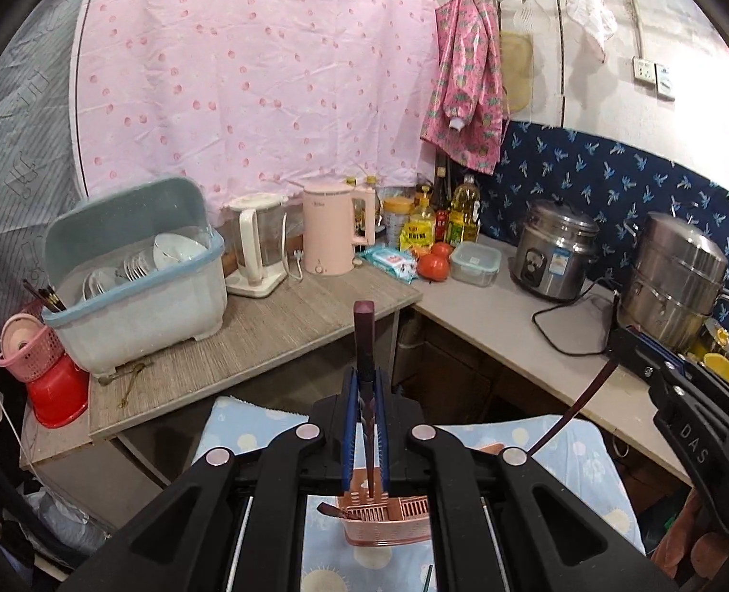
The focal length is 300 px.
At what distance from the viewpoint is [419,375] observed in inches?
40.15

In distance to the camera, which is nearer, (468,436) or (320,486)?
(320,486)

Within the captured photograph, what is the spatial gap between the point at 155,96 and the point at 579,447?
43.93 inches

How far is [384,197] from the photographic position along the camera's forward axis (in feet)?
3.43

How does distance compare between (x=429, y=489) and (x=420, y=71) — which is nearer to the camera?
(x=429, y=489)

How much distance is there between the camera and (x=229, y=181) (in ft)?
2.12

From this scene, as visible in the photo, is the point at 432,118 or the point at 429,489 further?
the point at 432,118

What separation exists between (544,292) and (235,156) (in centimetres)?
91.4

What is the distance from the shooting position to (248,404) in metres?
0.47

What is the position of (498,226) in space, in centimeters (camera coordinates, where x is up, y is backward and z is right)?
(29.9, -114.5, 57.1)

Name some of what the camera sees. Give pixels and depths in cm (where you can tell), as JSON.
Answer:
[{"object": "counter", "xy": [500, 322], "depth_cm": 66.5}, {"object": "wooden table", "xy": [269, 332], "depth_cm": 57.5}, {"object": "blue patterned cloth", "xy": [571, 460], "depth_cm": 34.7}, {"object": "pink utensil holder", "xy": [387, 525], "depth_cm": 21.8}, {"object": "steel pot", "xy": [672, 279]}, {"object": "rice cooker", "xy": [551, 255], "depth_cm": 67.6}]

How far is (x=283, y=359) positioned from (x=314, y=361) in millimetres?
478

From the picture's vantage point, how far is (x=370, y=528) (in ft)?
0.75

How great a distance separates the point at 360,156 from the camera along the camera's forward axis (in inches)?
35.46

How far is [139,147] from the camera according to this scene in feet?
1.54

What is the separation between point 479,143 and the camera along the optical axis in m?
0.94

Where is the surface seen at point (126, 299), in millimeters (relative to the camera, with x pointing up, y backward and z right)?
(-5, -374, -398)

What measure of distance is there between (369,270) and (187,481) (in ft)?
2.56
